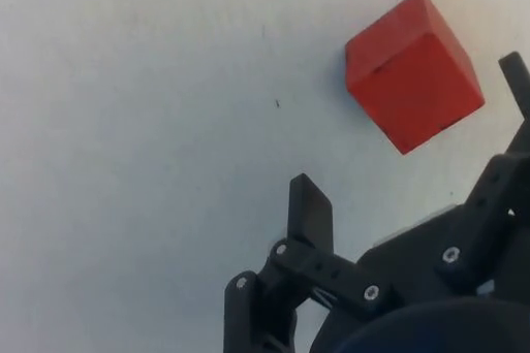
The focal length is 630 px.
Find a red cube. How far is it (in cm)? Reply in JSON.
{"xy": [413, 71], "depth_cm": 29.4}
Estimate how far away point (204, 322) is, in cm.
48.4
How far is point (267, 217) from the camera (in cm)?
41.7
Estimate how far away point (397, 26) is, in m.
0.307
